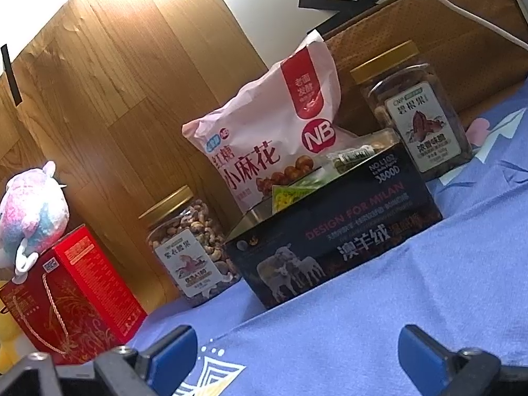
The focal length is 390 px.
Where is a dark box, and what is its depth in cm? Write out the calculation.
Position in the image: (377, 203)
Edge pixels: (238, 268), (422, 178)
Apparent size = sqrt((422 - 238)^2 + (268 - 178)^2) = 205 px
Actual size ≈ 20.0 cm
Depth = focal length * actual size / apparent size = 390 * 20.0 / 205 = 38.0 cm
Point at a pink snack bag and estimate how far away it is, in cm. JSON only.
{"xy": [267, 137], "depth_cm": 49.6}
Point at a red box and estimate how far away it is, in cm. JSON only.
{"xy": [74, 305], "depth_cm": 54.8}
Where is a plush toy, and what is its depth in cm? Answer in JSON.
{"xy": [31, 220], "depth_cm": 49.7}
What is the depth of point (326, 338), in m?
0.293
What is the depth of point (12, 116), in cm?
57.2
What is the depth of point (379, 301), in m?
0.292
